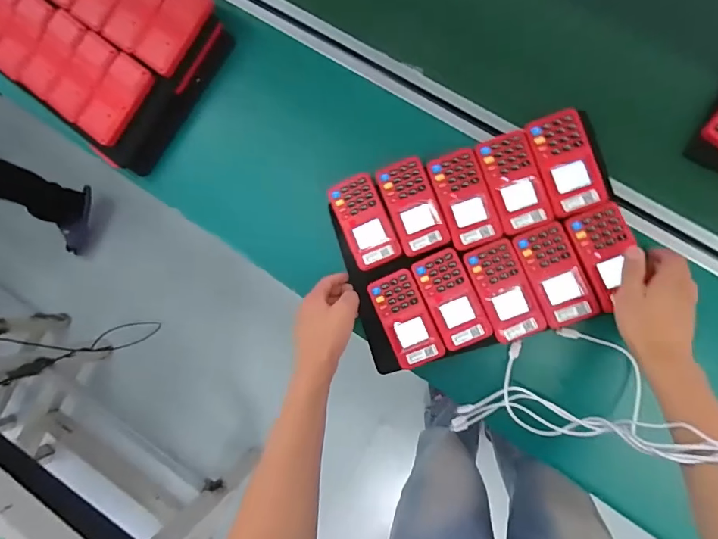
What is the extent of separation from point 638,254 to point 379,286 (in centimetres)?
29.6

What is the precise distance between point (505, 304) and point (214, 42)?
52.8 centimetres

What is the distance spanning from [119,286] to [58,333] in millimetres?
250

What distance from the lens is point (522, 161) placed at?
531 millimetres

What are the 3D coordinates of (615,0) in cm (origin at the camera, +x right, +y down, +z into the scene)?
(37.4, -39.3, 63.2)

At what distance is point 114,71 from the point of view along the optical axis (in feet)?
1.89

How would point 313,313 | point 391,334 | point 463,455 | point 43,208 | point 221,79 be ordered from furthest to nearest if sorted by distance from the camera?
point 43,208 > point 463,455 > point 221,79 > point 391,334 > point 313,313

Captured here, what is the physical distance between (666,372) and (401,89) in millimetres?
447

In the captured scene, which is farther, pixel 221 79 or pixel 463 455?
pixel 463 455

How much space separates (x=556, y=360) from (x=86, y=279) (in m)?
1.51

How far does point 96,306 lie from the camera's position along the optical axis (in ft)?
5.14

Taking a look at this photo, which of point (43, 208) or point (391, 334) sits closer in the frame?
point (391, 334)

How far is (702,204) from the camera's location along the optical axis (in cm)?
52.1

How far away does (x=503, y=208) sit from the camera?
535mm

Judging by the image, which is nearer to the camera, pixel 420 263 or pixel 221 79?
pixel 420 263

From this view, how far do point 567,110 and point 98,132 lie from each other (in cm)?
60.5

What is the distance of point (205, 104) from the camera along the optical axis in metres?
0.64

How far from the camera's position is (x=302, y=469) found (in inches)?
16.84

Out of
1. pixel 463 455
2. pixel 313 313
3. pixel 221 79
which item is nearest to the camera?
pixel 313 313

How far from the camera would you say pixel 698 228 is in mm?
517

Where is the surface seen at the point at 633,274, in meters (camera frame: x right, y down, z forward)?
(0.301, 0.005, 0.474)

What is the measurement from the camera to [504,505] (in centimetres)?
81.6

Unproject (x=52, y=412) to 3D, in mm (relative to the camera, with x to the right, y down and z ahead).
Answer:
(-971, 453, 1373)
